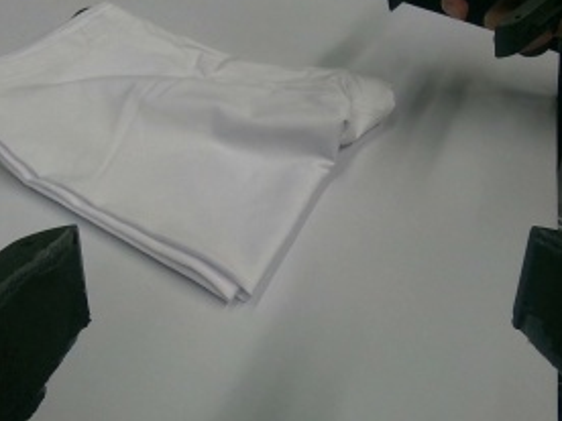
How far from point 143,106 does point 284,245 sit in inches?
5.10

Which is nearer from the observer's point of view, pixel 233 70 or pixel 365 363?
pixel 365 363

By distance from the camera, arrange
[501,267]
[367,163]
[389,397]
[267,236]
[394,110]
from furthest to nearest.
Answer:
[394,110], [367,163], [501,267], [267,236], [389,397]

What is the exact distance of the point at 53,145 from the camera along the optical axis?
0.823 feet

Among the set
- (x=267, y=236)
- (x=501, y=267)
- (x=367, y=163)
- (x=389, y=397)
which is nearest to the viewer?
(x=389, y=397)

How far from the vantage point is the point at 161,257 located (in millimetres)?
224

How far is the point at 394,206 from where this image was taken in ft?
0.939

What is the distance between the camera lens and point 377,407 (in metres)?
0.194

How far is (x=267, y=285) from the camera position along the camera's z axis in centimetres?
22.7

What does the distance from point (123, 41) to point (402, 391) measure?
29.7 cm

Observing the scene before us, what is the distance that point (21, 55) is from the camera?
28.2cm

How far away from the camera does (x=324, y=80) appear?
0.326 m

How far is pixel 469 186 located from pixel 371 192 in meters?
0.076

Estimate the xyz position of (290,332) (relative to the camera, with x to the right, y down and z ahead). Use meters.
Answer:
(0.004, 0.058, 0.211)

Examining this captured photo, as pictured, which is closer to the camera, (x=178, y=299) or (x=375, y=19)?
(x=178, y=299)

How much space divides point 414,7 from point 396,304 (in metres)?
0.433

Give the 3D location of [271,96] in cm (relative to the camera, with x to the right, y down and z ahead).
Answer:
(-0.7, -7.8, 30.2)

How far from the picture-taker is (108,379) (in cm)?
18.0

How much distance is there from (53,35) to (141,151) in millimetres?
119

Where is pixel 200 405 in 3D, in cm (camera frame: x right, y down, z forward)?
(-3.3, 8.0, 18.0)

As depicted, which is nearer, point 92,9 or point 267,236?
point 267,236

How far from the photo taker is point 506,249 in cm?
27.8

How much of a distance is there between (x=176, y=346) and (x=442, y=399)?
123mm
